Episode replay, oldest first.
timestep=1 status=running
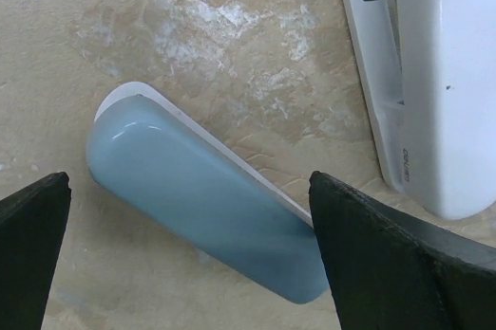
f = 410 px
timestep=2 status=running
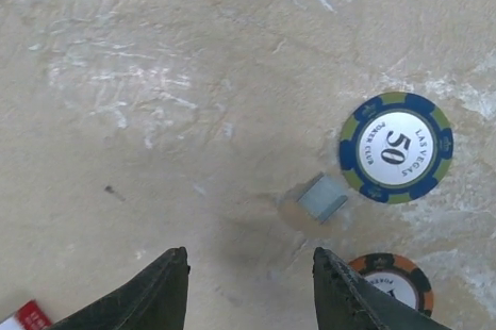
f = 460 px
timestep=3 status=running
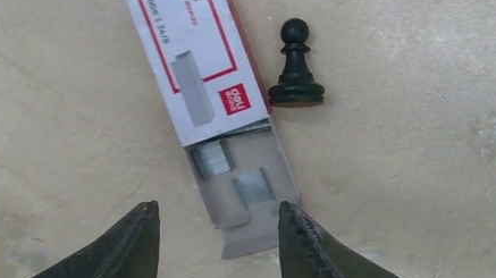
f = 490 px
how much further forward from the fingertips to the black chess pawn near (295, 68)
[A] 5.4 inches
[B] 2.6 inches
[B] 2.6 inches
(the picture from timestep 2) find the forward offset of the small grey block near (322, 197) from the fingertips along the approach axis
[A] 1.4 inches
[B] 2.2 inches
[A] 1.4 inches
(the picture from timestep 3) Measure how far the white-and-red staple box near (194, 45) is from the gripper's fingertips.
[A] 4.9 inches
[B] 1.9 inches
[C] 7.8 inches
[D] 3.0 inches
[D] 3.0 inches
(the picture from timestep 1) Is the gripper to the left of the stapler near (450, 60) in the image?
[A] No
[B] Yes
[B] Yes
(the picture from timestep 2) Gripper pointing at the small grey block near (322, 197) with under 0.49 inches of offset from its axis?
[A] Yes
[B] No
[B] No
